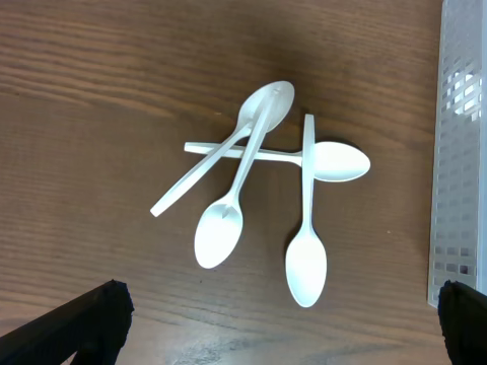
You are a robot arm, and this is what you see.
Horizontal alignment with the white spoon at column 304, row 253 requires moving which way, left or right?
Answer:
Right
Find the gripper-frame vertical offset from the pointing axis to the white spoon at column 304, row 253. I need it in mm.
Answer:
Down: 108 mm
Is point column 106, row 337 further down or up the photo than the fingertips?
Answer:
Down
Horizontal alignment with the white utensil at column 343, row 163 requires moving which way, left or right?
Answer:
Right
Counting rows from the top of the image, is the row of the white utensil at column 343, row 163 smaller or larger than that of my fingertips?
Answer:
Smaller
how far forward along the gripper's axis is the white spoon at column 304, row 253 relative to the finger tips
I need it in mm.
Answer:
Roughly 158 mm
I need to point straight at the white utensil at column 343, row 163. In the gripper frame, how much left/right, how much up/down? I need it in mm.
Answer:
Right: 58 mm, then down: 45 mm
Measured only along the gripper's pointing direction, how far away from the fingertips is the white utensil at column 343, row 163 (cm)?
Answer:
Roughly 20.8 cm
